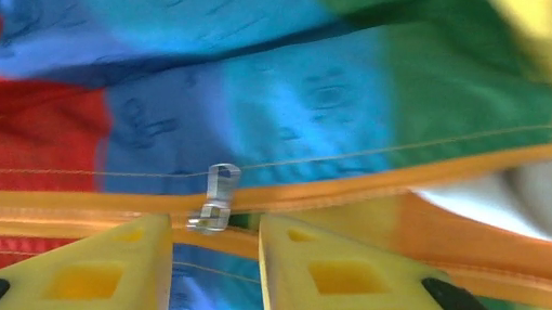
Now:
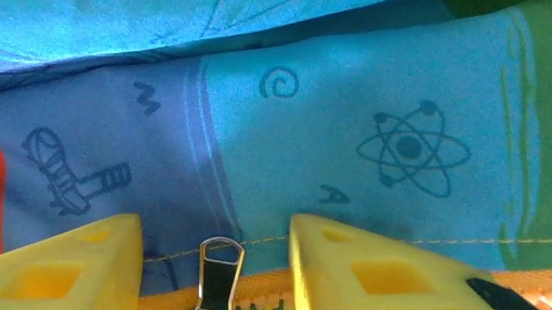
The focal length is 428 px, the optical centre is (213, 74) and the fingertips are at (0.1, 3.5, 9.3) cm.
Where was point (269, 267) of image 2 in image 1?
[256, 184]
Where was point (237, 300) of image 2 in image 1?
[235, 204]
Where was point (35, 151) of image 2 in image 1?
[128, 110]
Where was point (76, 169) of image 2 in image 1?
[148, 120]
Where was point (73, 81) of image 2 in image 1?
[156, 76]
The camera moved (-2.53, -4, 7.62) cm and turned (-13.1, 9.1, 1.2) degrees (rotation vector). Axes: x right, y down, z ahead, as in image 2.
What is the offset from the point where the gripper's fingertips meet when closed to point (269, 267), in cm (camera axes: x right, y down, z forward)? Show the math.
Same point in image 1: (256, 184)
Lens distortion: small
With the camera's turn undone = (256, 184) rotated by (13.1, -9.1, -1.2) degrees = (188, 83)
Shift in y = 83 - 267 = -184 px
Pixels from centre = 83 - 74 = 9 px
Depth = (focal length * move down - pixels from centre * move ahead) / shift = (428 * (-4) - 9 * 7.62) / (-184) = (-1712 - 68.58) / (-184) = -1780.58 / (-184) = 9.7 cm
Right of the camera = (x - centre x) * depth / focal length = (269 - 213) * 9.7 / 428 = 1.3 cm
Down from the camera = (y - centre y) * depth / focal length = (267 - 74) * 9.7 / 428 = 4.4 cm
Offset = (right, down, depth) - fingertips = (1.3, 4.4, 9.7) - (0.1, 3.5, 9.3) = (1.2, 0.9, 0.4) cm
If I closed now, would that point be between the fingertips? yes
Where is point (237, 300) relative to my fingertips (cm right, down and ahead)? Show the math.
Same point in image 1: (235, 204)
Lens distortion: small
With the camera's turn undone = (235, 204) rotated by (13.1, -9.1, -1.2) degrees = (169, 103)
Shift in y = 103 - 300 = -197 px
Pixels from centre = 103 - 74 = 29 px
Depth = (focal length * move down - pixels from centre * move ahead) / shift = (428 * (-4) - 29 * 7.62) / (-197) = (-1712 - 220.98) / (-197) = -1932.98 / (-197) = 9.8 cm
Right of the camera = (x - centre x) * depth / focal length = (237 - 213) * 9.8 / 428 = 0.5 cm
Down from the camera = (y - centre y) * depth / focal length = (300 - 74) * 9.8 / 428 = 5.2 cm
Offset = (right, down, depth) - fingertips = (0.5, 5.2, 9.8) - (0.1, 3.5, 9.3) = (0.4, 1.7, 0.5) cm
If I closed now, would that point be between the fingertips? maybe
